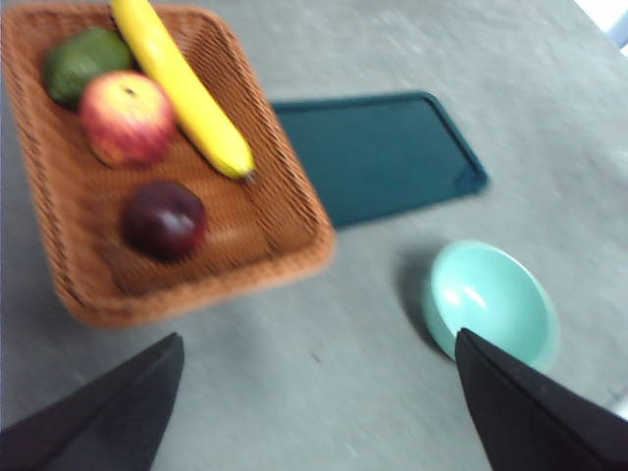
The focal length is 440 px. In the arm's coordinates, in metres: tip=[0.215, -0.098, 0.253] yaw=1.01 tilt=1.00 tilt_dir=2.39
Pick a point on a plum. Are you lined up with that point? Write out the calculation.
Plum: pixel (164, 221)
Spot straight below the gripper: (224, 469)
Gap right in the picture ≈ -0.069 m
Gap up in the picture ≈ 0.143 m
Picture right, in the arm's axes = (cos(yaw), sin(yaw)) = (cos(1.01), sin(1.01)) = (0.532, 0.847)
Picture up, in the arm's axes = (-sin(yaw), cos(yaw)) = (-0.847, 0.532)
Move = gap right * picture right + gap up * picture up = -0.069 * (0.532, 0.847) + 0.143 * (-0.847, 0.532) = (-0.158, 0.018) m
Target = tip + move = (0.215, -0.098) + (-0.158, 0.018) = (0.057, -0.080) m
Distance to move = sqrt((-0.158)^2 + 0.018^2) = 0.159 m
Lined up (within 0.02 m)? 0.159 >= 0.02, so no
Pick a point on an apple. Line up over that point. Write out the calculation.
Apple: pixel (126, 117)
Spot straight below the gripper: (224, 469)
Gap right in the picture ≈ -0.109 m
Gap up in the picture ≈ 0.217 m
Picture right, in the arm's axes = (cos(yaw), sin(yaw)) = (cos(1.01), sin(1.01)) = (0.532, 0.847)
Picture up, in the arm's axes = (-sin(yaw), cos(yaw)) = (-0.847, 0.532)
Move = gap right * picture right + gap up * picture up = -0.109 * (0.532, 0.847) + 0.217 * (-0.847, 0.532) = (-0.242, 0.023) m
Target = tip + move = (0.215, -0.098) + (-0.242, 0.023) = (-0.027, -0.075) m
Distance to move = sqrt((-0.242)^2 + 0.023^2) = 0.243 m
Lined up before moving (within 0.02 m)? 0.243 >= 0.02, so no
